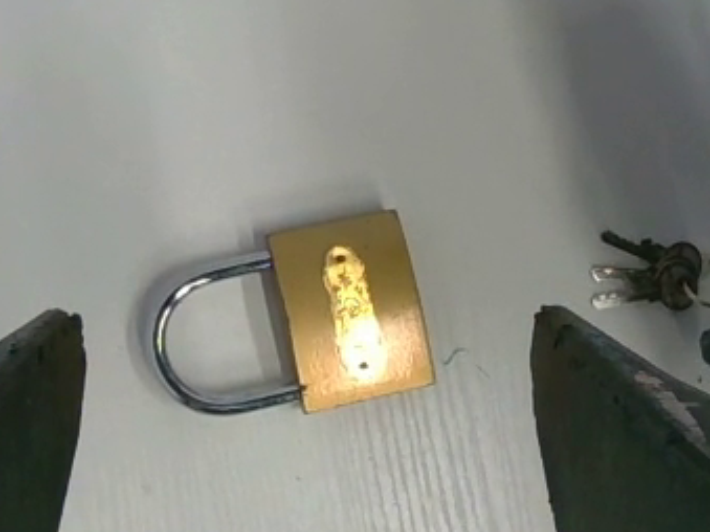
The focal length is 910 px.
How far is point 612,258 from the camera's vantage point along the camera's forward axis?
36.9 centimetres

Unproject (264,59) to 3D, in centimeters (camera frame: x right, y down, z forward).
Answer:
(-3.5, -8.0, 34.8)

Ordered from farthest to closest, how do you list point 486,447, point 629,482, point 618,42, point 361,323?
1. point 618,42
2. point 486,447
3. point 361,323
4. point 629,482

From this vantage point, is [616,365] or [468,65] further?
[468,65]

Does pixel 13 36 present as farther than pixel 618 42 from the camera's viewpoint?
No

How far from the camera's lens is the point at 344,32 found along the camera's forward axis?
355 millimetres

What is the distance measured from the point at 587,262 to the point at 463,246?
0.052 meters

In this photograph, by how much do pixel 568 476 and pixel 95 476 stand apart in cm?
23.6

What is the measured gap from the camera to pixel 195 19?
344 millimetres

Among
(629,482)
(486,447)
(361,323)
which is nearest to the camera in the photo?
(629,482)

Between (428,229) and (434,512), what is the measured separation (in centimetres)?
10.7

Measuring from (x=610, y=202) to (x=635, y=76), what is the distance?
55 mm

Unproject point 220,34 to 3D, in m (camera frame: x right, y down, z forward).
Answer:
(-0.052, -0.090, 0.345)

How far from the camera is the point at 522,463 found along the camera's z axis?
35.6 centimetres

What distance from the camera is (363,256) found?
33.4 centimetres

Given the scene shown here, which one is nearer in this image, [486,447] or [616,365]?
[616,365]

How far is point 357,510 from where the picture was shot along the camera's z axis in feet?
1.124

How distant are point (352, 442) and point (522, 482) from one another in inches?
2.69

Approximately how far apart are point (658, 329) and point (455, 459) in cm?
9.9

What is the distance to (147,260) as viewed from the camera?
334mm

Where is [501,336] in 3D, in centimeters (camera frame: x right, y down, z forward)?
(5.7, 2.7, 35.8)

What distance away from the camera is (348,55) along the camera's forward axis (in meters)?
0.354

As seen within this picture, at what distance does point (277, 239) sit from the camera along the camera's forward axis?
1.084ft
